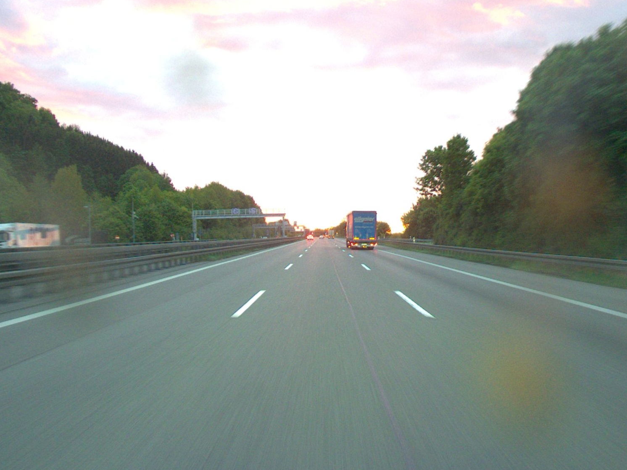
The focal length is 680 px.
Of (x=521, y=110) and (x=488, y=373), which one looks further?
(x=521, y=110)

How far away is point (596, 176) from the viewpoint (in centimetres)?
3223

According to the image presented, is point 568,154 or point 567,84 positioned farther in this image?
point 568,154

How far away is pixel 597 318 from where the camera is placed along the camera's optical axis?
1284cm

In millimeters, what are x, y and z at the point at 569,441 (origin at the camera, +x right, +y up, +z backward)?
(1954, -1506, -5116)

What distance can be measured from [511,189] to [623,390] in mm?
41573

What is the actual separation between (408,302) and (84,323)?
7.32 m

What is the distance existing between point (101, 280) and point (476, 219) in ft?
141

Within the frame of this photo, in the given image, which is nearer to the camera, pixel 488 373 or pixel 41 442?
pixel 41 442

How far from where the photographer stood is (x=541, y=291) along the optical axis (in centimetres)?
1876

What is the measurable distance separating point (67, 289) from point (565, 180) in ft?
83.1

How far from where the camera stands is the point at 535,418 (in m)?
5.81

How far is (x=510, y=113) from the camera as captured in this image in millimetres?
40086

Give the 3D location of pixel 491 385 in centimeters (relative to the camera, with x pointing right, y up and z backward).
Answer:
(187, -151, -708)

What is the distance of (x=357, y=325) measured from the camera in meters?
12.1

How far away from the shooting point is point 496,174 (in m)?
50.7

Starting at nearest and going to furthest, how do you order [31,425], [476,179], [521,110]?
1. [31,425]
2. [521,110]
3. [476,179]

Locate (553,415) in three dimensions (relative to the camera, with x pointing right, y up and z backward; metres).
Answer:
(2.10, -1.51, -5.88)

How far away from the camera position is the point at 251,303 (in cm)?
1612

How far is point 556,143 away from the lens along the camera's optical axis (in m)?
33.6

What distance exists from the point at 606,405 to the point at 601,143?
2688 cm

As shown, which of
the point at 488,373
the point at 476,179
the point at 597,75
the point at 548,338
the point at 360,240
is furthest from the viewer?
the point at 360,240

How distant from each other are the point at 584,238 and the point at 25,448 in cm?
3397
